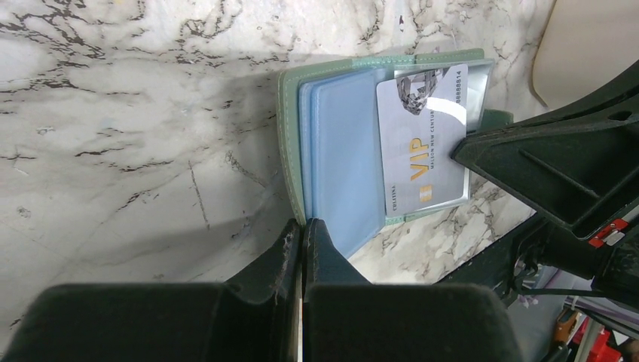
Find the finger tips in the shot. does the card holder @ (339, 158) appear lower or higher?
In the shot, the card holder @ (339, 158) appears higher than the finger tips.

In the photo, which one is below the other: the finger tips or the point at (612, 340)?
In the photo, the point at (612, 340) is below the finger tips.

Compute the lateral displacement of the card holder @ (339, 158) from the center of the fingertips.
It comes to 1.5 cm to the right.

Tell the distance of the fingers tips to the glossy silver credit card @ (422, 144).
8.5 cm in a straight line.

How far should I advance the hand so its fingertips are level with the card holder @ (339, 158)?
2.4 cm from the fingertips.

